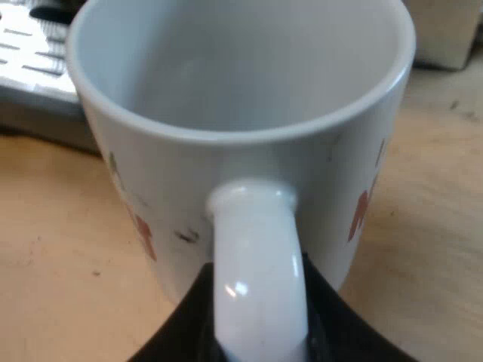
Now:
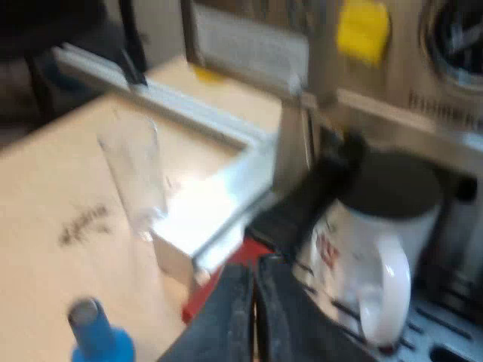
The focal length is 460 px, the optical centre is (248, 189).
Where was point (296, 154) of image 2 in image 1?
out of view
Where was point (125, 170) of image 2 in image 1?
out of view
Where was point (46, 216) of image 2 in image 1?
out of view
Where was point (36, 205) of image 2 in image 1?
out of view
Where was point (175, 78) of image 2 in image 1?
out of view
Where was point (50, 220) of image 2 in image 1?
out of view
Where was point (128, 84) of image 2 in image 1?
out of view
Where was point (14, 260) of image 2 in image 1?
out of view
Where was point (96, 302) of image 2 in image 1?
out of view
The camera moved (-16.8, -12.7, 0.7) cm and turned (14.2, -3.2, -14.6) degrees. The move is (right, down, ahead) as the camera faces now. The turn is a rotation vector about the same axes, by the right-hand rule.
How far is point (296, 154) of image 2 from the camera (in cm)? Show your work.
Same point in image 1: out of view, so can't triangulate
Depth by eye: about 40.7 cm
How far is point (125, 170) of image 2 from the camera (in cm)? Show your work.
Same point in image 1: out of view, so can't triangulate
Depth by eye: about 42.3 cm
